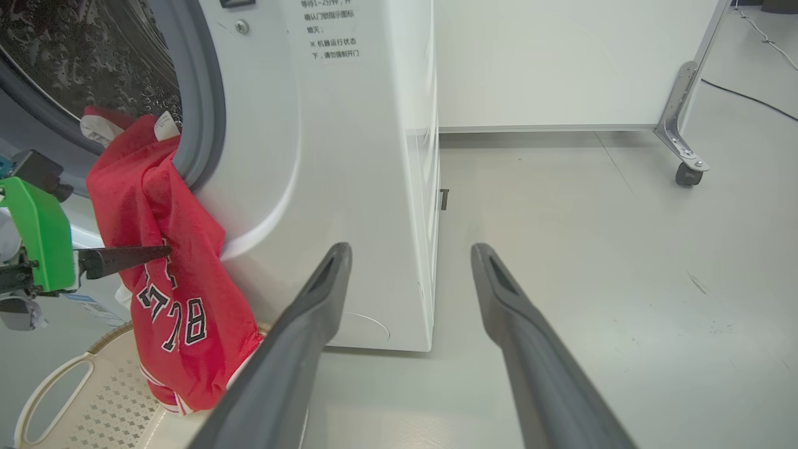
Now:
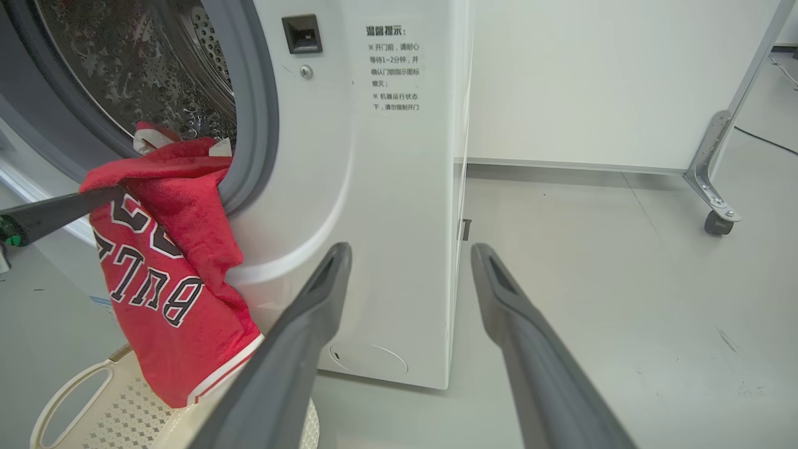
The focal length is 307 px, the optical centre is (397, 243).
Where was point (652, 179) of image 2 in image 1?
[624, 137]
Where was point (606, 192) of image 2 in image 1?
[580, 152]
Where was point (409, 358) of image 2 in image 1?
[390, 324]
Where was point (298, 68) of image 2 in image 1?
[233, 23]
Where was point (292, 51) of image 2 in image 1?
[224, 5]
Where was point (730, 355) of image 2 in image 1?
[702, 298]
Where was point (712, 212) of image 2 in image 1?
[682, 164]
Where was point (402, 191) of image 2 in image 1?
[356, 147]
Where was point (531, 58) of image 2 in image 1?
[496, 17]
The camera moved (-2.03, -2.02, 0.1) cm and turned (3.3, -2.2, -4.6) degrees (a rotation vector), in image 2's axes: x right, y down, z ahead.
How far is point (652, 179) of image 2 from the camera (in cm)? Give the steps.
Same point in image 1: (624, 137)
Lens distortion: small
Corrected for the turn = (624, 137) rotated by (-3.3, 2.2, 4.6) degrees = (646, 173)
Disparity in x = 646 - 652 = -6 px, too small to triangulate
Depth by eye ≈ 87.1 cm
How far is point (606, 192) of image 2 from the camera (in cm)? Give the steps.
Same point in image 1: (580, 152)
Lens distortion: small
Corrected for the turn = (580, 152) rotated by (-3.3, 2.2, 4.6) degrees = (600, 184)
Disparity in y = 184 - 192 = -8 px, too small to triangulate
Depth by eye ≈ 84.1 cm
